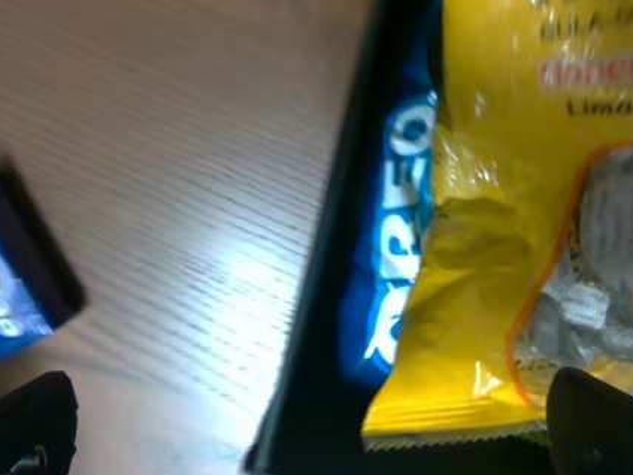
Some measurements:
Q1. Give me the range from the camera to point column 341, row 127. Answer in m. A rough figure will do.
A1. 0.19 metres.

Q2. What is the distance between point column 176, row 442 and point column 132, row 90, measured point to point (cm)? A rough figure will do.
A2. 17 centimetres.

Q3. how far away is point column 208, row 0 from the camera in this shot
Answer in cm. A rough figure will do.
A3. 18 centimetres.

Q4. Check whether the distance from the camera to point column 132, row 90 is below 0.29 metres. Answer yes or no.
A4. Yes.

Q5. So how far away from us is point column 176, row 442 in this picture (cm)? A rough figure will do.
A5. 24 centimetres.

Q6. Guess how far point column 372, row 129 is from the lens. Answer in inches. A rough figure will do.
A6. 6 inches.

